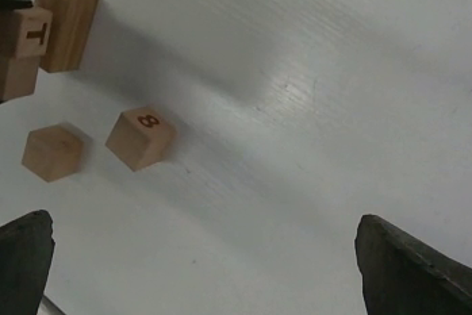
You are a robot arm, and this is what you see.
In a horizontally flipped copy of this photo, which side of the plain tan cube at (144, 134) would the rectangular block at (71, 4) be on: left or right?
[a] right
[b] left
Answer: [a]
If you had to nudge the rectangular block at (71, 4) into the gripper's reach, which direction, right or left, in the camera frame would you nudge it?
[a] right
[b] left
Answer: [a]
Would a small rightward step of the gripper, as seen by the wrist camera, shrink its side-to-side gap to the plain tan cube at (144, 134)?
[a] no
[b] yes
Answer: [a]
